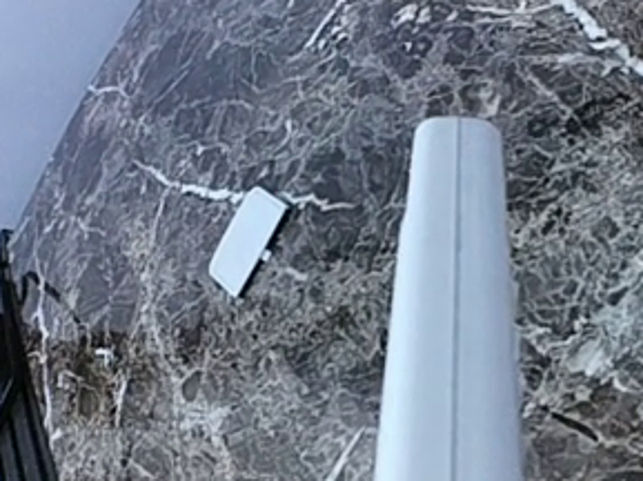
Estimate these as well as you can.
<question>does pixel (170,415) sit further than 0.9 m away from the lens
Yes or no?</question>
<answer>no</answer>
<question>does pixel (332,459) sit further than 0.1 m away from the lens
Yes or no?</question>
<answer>yes</answer>
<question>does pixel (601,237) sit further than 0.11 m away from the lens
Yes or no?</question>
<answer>yes</answer>
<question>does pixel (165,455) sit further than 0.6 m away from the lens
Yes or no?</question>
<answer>no</answer>
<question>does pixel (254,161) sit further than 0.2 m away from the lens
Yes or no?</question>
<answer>yes</answer>
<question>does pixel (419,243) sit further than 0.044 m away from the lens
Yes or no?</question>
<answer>yes</answer>
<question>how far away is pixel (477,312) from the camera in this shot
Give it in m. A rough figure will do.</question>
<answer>Estimated at 0.09 m.</answer>
